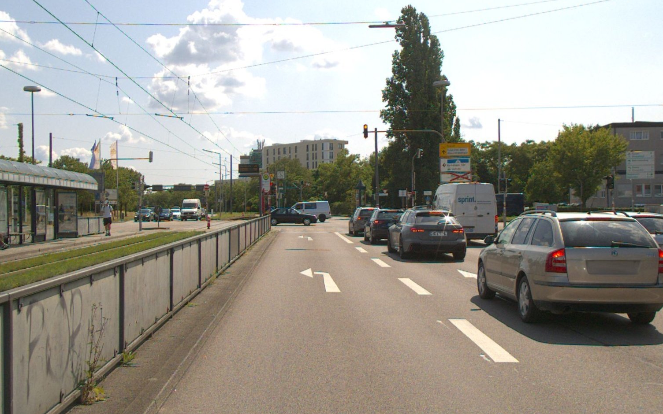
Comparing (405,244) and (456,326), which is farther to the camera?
(405,244)

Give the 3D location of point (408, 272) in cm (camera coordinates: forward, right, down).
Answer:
(1635, 176, 143)

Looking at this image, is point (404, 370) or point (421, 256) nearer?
point (404, 370)

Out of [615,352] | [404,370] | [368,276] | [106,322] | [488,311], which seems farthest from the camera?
[368,276]

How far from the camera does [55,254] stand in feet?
74.7

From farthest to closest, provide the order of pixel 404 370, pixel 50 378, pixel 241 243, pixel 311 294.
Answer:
pixel 241 243 → pixel 311 294 → pixel 404 370 → pixel 50 378

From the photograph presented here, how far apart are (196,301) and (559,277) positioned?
5.18 metres

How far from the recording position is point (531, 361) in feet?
23.3

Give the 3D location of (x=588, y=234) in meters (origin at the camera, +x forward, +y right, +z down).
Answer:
(10.49, 3.75, 0.38)

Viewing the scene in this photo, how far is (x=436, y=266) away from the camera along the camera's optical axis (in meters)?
18.2

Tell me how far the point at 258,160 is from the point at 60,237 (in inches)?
385

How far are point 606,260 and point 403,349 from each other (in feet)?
9.59

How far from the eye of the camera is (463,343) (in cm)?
808

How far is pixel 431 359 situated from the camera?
23.9 feet

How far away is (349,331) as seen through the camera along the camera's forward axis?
8.81 metres

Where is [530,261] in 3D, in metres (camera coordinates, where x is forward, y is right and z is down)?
(9.51, 2.65, 0.70)

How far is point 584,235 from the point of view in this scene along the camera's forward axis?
31.5ft

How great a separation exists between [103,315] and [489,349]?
4.08 m

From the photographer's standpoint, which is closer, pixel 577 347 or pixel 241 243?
pixel 577 347

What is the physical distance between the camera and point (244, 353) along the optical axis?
752cm

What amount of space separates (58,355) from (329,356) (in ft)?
10.7

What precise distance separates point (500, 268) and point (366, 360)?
462cm

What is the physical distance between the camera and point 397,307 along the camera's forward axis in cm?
1090
